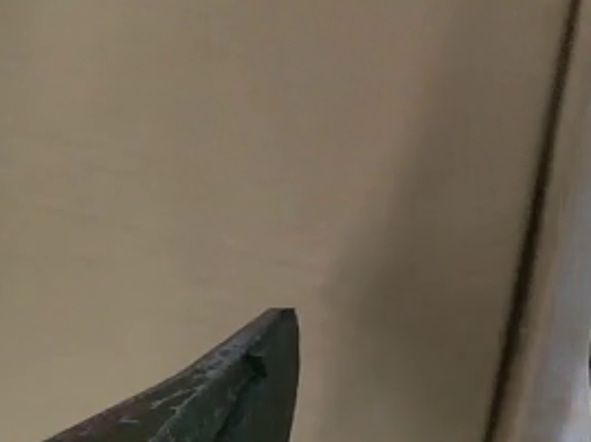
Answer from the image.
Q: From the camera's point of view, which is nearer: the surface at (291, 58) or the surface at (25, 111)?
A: The surface at (291, 58)
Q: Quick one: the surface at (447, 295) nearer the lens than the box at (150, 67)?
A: Yep
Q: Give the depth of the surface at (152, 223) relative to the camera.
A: ~19.6 cm
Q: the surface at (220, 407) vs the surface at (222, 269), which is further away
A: The surface at (222, 269)
